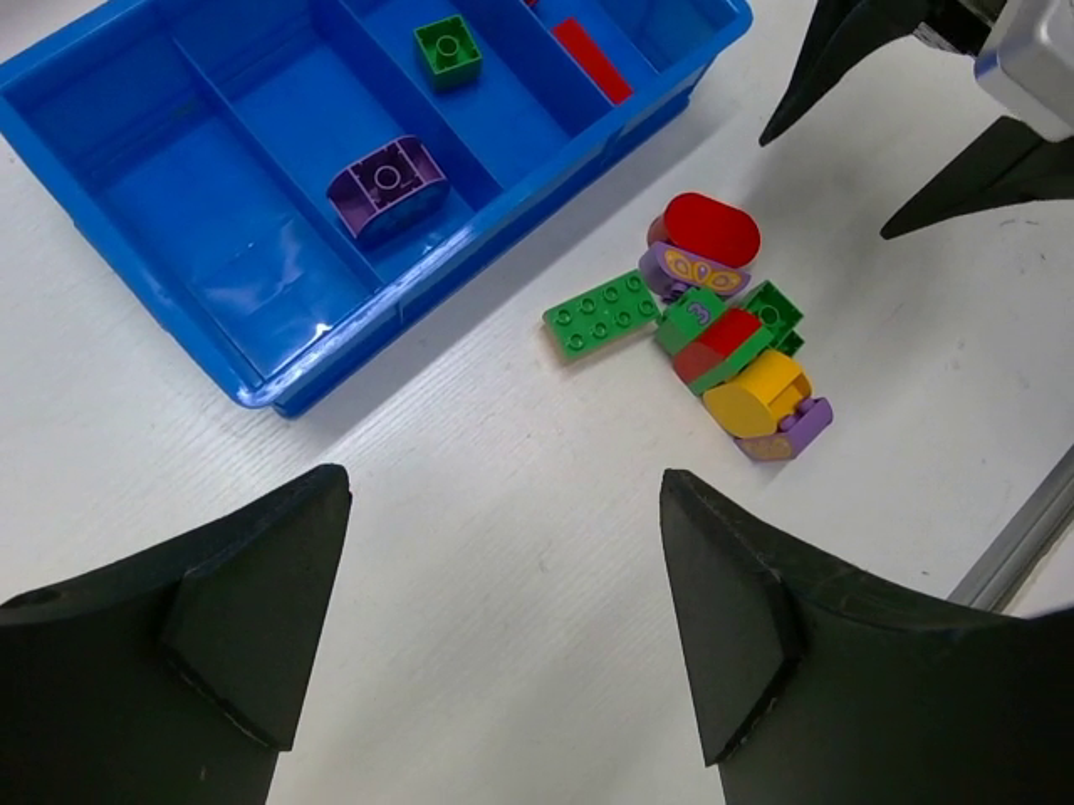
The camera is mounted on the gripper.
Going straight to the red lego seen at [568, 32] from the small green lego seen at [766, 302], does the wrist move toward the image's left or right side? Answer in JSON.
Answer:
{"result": "left"}
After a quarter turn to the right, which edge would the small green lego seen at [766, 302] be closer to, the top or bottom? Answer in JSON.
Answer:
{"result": "bottom"}
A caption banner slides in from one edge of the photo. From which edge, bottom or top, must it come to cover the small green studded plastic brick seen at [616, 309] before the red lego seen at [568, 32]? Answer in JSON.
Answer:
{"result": "bottom"}
